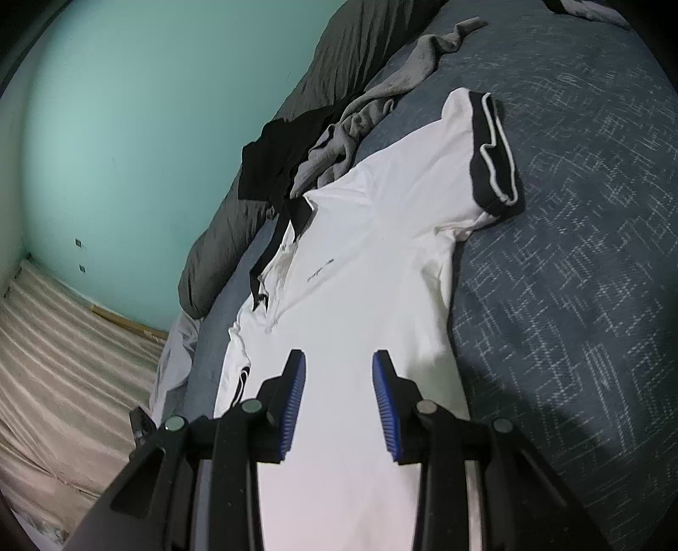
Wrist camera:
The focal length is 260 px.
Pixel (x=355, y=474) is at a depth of 0.139 meters.
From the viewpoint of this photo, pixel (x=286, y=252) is 0.391 meters away.
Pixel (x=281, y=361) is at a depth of 0.307 meters.
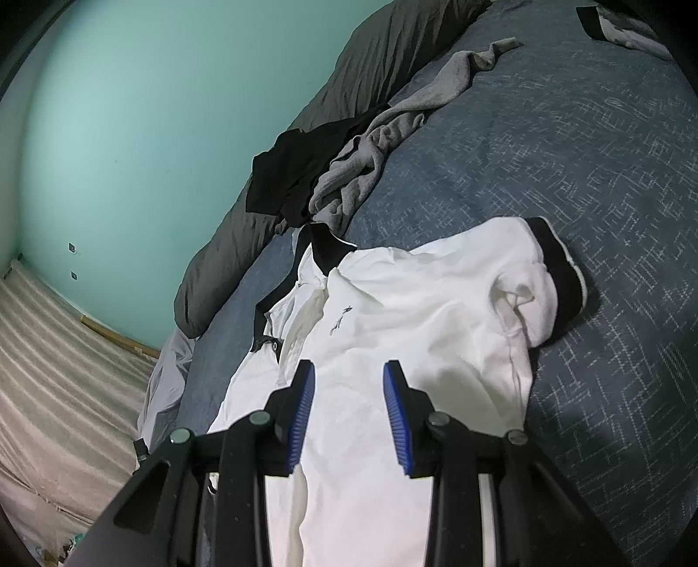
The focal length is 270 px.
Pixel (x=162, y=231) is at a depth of 1.141 meters.
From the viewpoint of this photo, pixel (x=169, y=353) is 1.311 meters away.
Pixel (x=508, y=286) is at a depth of 0.112 meters.
